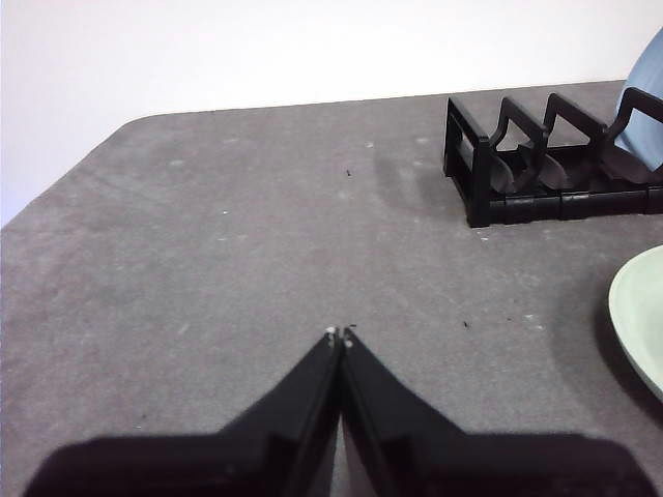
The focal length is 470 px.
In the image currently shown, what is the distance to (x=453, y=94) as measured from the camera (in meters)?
0.731

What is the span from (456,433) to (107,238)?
418 mm

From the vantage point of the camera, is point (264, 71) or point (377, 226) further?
point (264, 71)

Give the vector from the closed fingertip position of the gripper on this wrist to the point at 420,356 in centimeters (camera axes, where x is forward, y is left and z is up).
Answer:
(14.7, -4.8, -3.7)

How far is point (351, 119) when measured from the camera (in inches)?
26.24

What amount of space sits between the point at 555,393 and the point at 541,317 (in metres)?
0.062

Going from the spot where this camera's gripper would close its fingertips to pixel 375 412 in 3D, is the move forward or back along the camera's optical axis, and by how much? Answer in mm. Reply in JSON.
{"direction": "back", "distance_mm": 47}

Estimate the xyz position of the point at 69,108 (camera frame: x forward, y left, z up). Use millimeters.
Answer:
(741, 422, 221)

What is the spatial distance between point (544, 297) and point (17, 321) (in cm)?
36.7

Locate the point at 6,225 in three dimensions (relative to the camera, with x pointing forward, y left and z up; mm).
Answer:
(465, 328, 24)

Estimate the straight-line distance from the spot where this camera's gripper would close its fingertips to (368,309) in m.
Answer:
0.188

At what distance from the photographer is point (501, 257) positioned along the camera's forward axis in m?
0.360

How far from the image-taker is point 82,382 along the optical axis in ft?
0.924

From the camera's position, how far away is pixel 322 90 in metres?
0.741

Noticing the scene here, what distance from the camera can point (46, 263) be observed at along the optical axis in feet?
1.308

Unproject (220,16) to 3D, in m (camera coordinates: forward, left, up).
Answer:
(0.682, 0.172, 0.337)

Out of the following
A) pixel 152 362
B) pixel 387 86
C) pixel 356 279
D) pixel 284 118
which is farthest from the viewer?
pixel 387 86

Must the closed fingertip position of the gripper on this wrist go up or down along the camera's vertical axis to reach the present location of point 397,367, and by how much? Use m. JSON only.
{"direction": "down", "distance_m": 0.042}

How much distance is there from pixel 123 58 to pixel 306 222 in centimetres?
48.2

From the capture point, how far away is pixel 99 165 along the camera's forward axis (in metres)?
0.587

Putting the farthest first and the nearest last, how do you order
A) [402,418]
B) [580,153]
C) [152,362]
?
[580,153], [152,362], [402,418]

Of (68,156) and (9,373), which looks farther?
(68,156)

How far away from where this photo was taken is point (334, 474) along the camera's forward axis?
0.733 feet

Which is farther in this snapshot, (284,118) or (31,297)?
(284,118)

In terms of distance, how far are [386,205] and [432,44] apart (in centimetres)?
38.7

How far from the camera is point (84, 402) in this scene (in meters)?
0.269

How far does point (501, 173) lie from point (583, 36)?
433 millimetres
